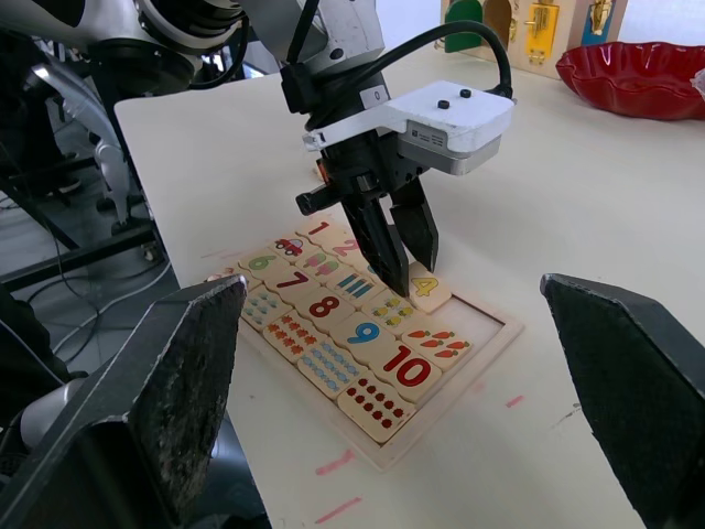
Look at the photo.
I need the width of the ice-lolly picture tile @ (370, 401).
3.4 cm

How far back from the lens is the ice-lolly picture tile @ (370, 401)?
23.0 cm

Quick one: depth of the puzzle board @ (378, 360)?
25.0 cm

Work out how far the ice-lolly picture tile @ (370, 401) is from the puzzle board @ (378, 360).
2.7 cm

